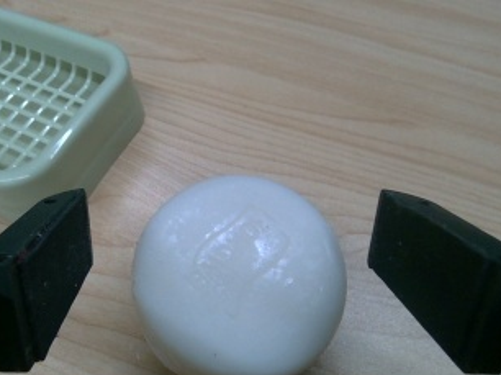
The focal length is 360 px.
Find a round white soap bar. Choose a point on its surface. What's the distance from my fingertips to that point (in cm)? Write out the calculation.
Where the fingertips would meet: at (228, 217), depth ≈ 11.2 cm
Round white soap bar: at (241, 274), depth ≈ 10.1 cm
Forward = object depth - fingertip depth = 10.1 - 11.2 = -1.1 cm
Right of the fingertips ≈ 0.3 cm
Down from the fingertips ≈ 1.6 cm
Distance = sqrt(forward^2 + right^2 + down^2) = sqrt((-1.1)^2 + 0.3^2 + 1.6^2) = 2.0 cm
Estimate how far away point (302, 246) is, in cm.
10.5
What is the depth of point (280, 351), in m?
0.09
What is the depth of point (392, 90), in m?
0.18
